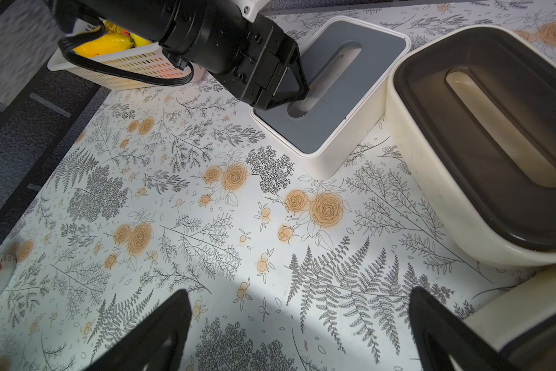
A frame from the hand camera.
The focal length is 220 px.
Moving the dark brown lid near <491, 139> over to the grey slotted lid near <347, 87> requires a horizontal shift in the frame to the left.
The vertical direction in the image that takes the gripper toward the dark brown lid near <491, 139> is up.
